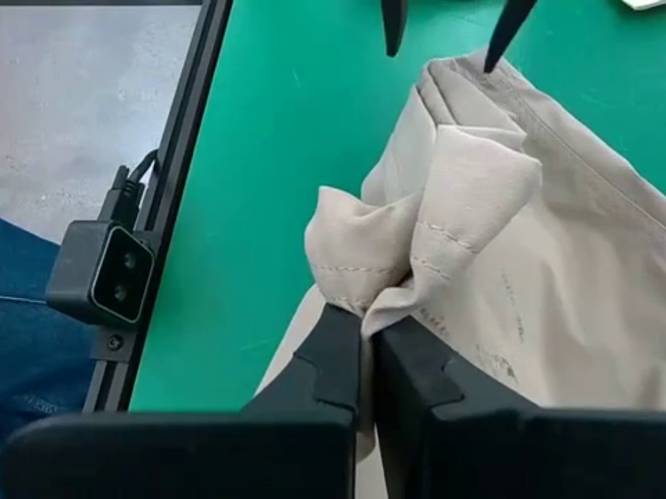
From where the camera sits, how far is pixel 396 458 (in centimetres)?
8.1

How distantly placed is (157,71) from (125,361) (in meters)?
1.426

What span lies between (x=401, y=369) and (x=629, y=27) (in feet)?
1.205

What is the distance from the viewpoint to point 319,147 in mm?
299

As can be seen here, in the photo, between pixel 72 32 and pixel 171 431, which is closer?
pixel 171 431

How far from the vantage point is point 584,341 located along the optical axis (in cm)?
22.1

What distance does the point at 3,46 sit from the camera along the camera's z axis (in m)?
1.533

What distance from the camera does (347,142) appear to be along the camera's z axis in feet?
0.982

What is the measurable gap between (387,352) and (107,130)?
4.947 ft

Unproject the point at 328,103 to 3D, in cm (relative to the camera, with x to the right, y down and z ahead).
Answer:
(-0.4, -10.2, 31.4)

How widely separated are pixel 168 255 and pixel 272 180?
3.17 inches

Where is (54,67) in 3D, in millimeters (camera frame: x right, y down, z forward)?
(-940, -616, 1475)

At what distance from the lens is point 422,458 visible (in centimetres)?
6.5

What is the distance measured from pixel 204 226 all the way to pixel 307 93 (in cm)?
12.1

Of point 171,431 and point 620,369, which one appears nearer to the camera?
point 171,431

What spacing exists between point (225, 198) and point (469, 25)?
22.2cm

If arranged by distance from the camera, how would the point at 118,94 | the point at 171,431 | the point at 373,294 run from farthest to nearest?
1. the point at 118,94
2. the point at 373,294
3. the point at 171,431

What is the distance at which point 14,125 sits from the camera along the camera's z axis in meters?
1.393

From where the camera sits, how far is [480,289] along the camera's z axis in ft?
0.714

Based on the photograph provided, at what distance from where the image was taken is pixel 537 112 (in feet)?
0.811

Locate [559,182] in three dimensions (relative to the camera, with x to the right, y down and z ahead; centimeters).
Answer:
(12.0, -3.6, 24.2)

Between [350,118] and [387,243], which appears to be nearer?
[387,243]

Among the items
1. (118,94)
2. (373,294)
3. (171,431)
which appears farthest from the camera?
(118,94)
